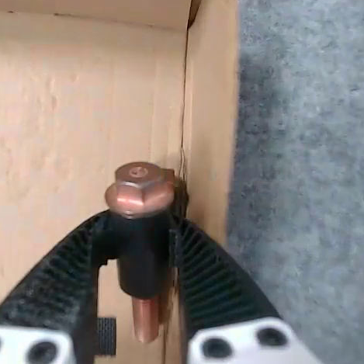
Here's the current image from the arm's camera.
How much farther the point at 188,54 is than the sleeved bolt located at 142,258 from the camera: 4 cm.
Of the point at 19,332 and the point at 74,185, the more remote from the camera is the point at 74,185.
The point at 301,21 sits 17 cm from the camera.
The point at 262,42 has a depth from the camera of 17 cm.
The range from the camera to the point at 209,74 is 14 cm.
The distance between the lens and the point at 29,22 is 16 cm.
The 3D distance between the sleeved bolt located at 142,258 and the point at 262,42 comes to 12 cm.
The 3D distance between the point at 29,22 and the point at 301,21 comes to 13 cm.
